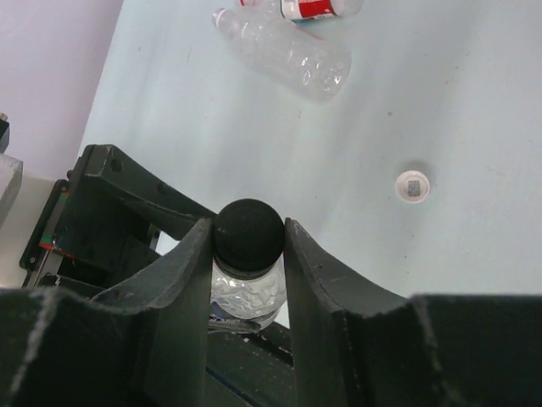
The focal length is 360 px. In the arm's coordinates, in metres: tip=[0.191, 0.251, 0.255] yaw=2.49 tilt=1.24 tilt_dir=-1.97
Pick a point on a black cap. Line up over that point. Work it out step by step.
Black cap: at (249, 228)
Spot straight below the gripper: (249, 229)
Error right in the picture ≈ 0.008 m
Error up in the picture ≈ -0.002 m
Picture right, in the arm's axes = (cos(yaw), sin(yaw)) = (cos(2.49), sin(2.49)) = (-0.795, 0.606)
Picture up, in the arm's axes = (-sin(yaw), cos(yaw)) = (-0.606, -0.795)
Move = error right * picture right + error up * picture up = 0.008 * (-0.795, 0.606) + (-0.002) * (-0.606, -0.795) = (-0.005, 0.006) m
Goal = tip + move = (0.191, 0.251) + (-0.005, 0.006) = (0.186, 0.257) m
Length of the move = sqrt((-0.005)^2 + 0.006^2) = 0.008 m
Lined up before moving (within 0.02 m)? 0.008 < 0.02, so yes
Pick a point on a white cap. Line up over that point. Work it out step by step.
White cap: at (412, 186)
Spot straight below the gripper: (249, 229)
Error right in the picture ≈ 0.016 m
Error up in the picture ≈ 0.069 m
Picture right, in the arm's axes = (cos(yaw), sin(yaw)) = (cos(2.49), sin(2.49)) = (-0.795, 0.606)
Picture up, in the arm's axes = (-sin(yaw), cos(yaw)) = (-0.606, -0.795)
Move = error right * picture right + error up * picture up = 0.016 * (-0.795, 0.606) + 0.069 * (-0.606, -0.795) = (-0.055, -0.045) m
Goal = tip + move = (0.191, 0.251) + (-0.055, -0.045) = (0.136, 0.206) m
Length of the move = sqrt((-0.055)^2 + (-0.045)^2) = 0.071 m
Lined up before moving (within 0.02 m)? 0.071 >= 0.02, so no
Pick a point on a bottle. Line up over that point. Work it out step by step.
Bottle: at (298, 58)
Spot straight below the gripper: (249, 229)
Error right in the picture ≈ -0.094 m, after correcting for the viewing angle (in raw pixels, the point is right of the landing spot)
Error up in the picture ≈ 0.248 m
Picture right, in the arm's axes = (cos(yaw), sin(yaw)) = (cos(2.49), sin(2.49)) = (-0.795, 0.606)
Picture up, in the arm's axes = (-sin(yaw), cos(yaw)) = (-0.606, -0.795)
Move = error right * picture right + error up * picture up = -0.094 * (-0.795, 0.606) + 0.248 * (-0.606, -0.795) = (-0.076, -0.254) m
Goal = tip + move = (0.191, 0.251) + (-0.076, -0.254) = (0.115, -0.003) m
Length of the move = sqrt((-0.076)^2 + (-0.254)^2) = 0.265 m
Lined up before moving (within 0.02 m)? 0.265 >= 0.02, so no
